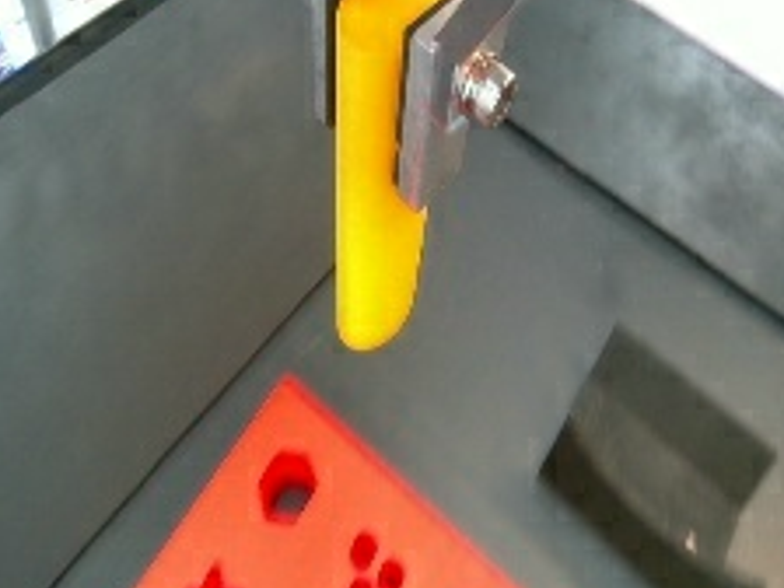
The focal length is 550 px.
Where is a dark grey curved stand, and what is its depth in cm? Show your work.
Position in the image: (666, 477)
Edges: (614, 541), (731, 420)
Span in pixels = sqrt((731 - 614)**2 + (541 - 420)**2) = 168 px
Real span ~ 11.2 cm
Distance = focal length * real span / span in pixels = 550 * 11.2 / 168 = 36.7 cm
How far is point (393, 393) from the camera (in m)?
0.434
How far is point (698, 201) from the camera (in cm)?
48.3
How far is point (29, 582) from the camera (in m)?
0.357
